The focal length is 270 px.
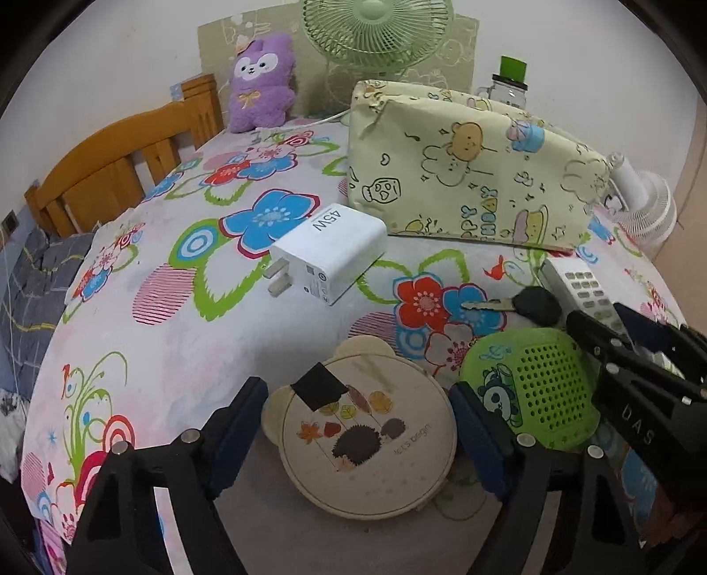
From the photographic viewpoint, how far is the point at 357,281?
0.165 m

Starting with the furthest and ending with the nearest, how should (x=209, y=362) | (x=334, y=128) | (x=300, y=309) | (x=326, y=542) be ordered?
(x=334, y=128) > (x=300, y=309) > (x=209, y=362) > (x=326, y=542)

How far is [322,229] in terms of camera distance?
154 mm

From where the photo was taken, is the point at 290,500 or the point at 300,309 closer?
the point at 290,500

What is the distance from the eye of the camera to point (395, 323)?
14.5cm

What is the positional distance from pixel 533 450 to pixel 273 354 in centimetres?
12.1

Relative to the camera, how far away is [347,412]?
10.7cm

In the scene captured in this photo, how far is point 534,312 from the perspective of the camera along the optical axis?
146mm

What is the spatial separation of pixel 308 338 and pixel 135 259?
192 mm

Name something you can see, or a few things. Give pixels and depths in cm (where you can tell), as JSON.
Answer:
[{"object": "wooden headboard", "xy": [115, 163]}, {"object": "round beige lid", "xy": [366, 437], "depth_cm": 10.0}, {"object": "purple plush", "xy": [261, 84], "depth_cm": 34.2}]

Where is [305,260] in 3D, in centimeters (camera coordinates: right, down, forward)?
(-2.6, -2.5, 13.7)

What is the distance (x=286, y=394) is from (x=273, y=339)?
0.121ft

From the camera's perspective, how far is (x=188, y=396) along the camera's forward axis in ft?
0.380

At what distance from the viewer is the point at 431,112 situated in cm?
11.1

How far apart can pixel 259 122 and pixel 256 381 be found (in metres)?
0.497

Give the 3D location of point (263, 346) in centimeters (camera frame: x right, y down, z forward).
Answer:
(-4.8, 2.0, 13.6)

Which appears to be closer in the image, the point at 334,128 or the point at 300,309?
the point at 300,309

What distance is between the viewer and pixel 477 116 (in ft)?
0.360
